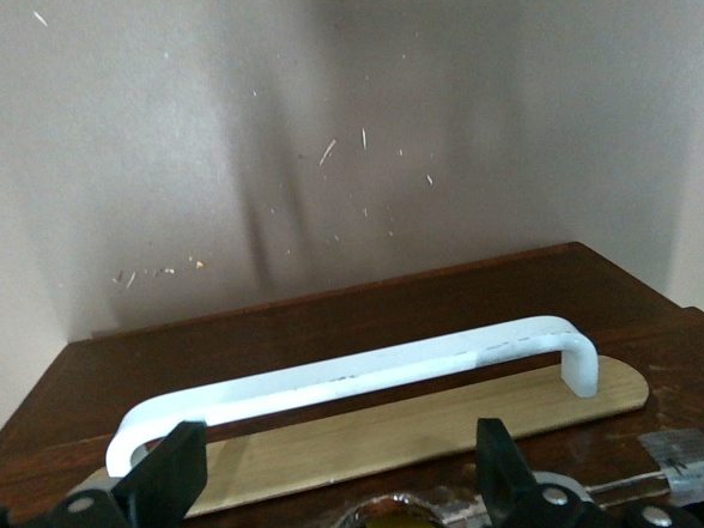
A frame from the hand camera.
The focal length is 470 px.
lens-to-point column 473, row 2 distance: 25.1cm
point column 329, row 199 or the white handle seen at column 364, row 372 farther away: Point column 329, row 199
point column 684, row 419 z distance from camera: 16.5cm
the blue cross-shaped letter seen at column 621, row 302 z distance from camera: Not in this picture
